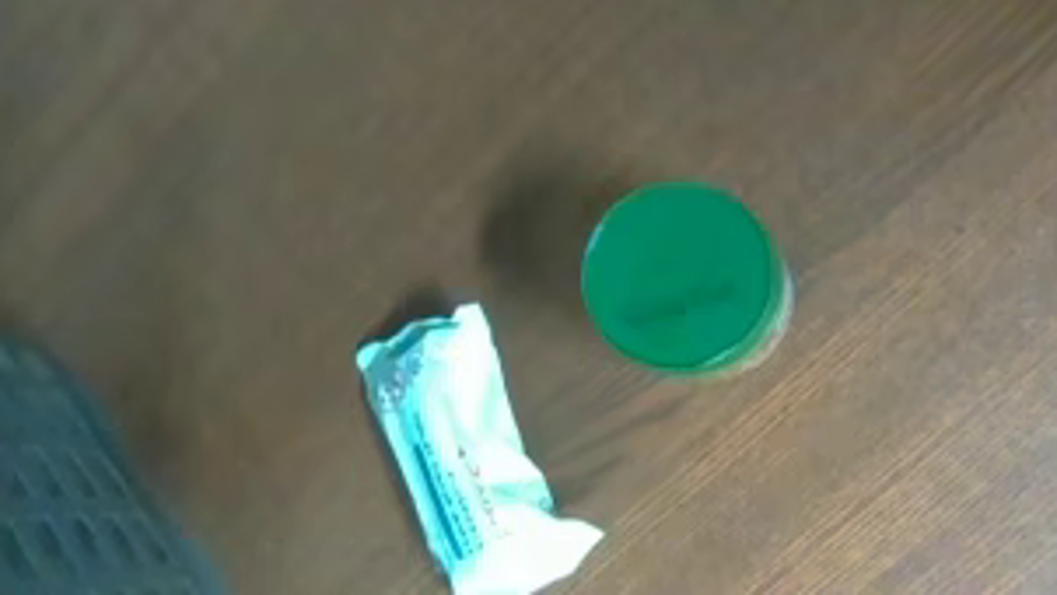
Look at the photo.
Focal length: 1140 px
the green-lidded jar near (684, 278), width
Tell me briefly.
Answer:
Around 2.8in across.
Report the depth value at the green-lidded jar near (684, 278). Answer in a sentence.
Answer:
Its depth is about 15.4in.
